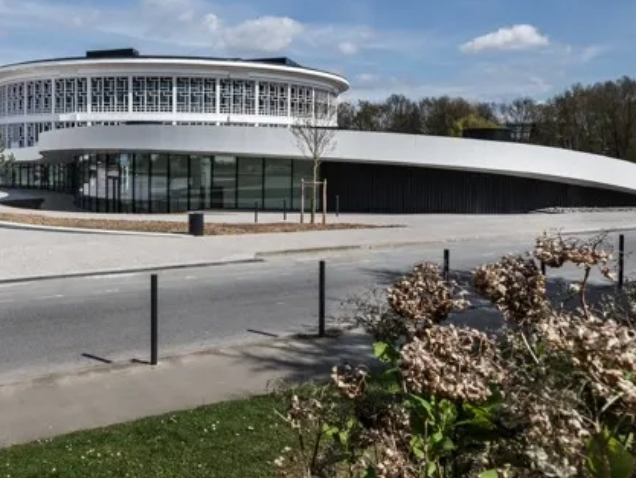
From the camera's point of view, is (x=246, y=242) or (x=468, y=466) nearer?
(x=468, y=466)

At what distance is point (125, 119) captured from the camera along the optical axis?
64.1 m

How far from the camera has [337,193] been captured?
3942 cm

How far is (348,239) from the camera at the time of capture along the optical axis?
82.0 ft

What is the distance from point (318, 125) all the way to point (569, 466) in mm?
32972

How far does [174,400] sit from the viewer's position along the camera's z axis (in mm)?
7844

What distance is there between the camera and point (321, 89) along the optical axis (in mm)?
75310

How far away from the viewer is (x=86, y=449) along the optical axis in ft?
20.5

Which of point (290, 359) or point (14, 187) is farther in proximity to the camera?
point (14, 187)

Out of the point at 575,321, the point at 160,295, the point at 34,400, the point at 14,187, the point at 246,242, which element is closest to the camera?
the point at 575,321

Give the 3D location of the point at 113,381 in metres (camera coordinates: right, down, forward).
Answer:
(-2.48, 1.71, 8.44)

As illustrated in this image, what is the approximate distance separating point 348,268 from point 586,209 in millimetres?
26390

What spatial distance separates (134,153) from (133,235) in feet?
45.1

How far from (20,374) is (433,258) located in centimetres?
1435

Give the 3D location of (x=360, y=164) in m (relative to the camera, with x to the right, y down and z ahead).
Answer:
(2.26, -4.14, 39.07)

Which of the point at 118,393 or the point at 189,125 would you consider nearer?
the point at 118,393

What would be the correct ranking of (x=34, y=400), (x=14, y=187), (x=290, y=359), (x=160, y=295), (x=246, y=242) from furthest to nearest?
(x=14, y=187), (x=246, y=242), (x=160, y=295), (x=290, y=359), (x=34, y=400)

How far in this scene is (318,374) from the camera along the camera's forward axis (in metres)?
8.82

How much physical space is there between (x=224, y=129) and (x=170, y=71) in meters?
29.5

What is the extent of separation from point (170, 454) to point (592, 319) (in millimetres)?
5161

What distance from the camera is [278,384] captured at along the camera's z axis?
8.20 meters

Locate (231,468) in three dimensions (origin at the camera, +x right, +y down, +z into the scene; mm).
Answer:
(-744, 1898, 6024)

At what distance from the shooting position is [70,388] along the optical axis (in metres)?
8.05
